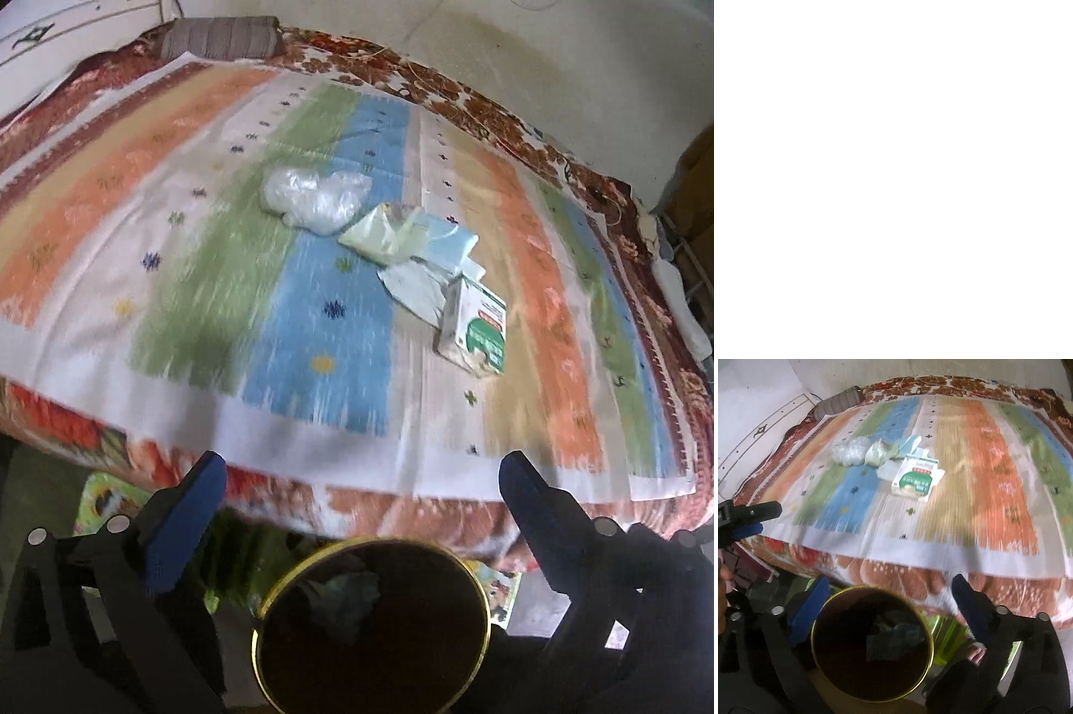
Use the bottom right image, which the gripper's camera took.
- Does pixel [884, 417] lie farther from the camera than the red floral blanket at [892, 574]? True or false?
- true
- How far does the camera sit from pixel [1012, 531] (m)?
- about 0.233 metres
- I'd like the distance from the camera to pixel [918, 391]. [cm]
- about 68.0 centimetres
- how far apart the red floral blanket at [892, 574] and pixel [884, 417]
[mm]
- about 655 millimetres
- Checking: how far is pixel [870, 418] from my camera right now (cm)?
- about 61.8 centimetres
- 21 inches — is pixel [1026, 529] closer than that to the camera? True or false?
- true
